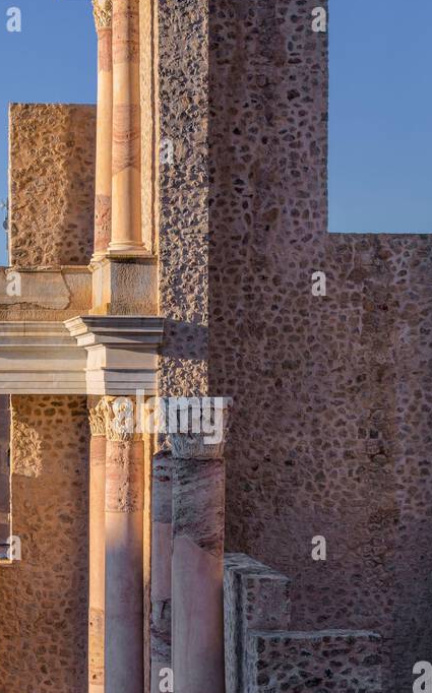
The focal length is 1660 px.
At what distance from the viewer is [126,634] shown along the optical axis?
17.6m

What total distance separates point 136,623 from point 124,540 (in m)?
0.91

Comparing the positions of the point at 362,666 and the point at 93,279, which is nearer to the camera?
the point at 362,666

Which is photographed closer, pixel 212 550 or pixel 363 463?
pixel 212 550

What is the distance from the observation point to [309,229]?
54.0 feet

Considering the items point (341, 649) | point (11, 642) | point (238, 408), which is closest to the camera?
point (341, 649)

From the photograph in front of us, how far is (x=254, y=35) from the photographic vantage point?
16447 millimetres

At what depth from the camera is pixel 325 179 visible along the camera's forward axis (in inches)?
652

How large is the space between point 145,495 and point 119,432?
738 millimetres

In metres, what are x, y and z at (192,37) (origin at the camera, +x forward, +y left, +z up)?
(16.28, 0.23, 2.99)

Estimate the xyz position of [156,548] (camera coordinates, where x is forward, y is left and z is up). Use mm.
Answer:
(12974, 471, -1587)

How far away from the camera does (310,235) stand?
16466 mm

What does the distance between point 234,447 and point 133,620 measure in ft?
8.70

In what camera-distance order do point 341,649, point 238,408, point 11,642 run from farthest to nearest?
point 11,642 → point 238,408 → point 341,649

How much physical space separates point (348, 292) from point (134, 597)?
159 inches

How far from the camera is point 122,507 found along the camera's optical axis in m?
17.6

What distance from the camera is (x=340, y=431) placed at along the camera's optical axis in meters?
16.4

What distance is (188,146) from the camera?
53.2 feet

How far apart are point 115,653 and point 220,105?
19.4 ft

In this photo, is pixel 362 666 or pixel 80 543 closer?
pixel 362 666

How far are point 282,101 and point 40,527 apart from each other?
6539mm

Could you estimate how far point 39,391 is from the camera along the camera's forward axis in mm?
19506

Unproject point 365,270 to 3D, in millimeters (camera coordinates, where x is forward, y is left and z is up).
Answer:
(16519, -1475, 744)
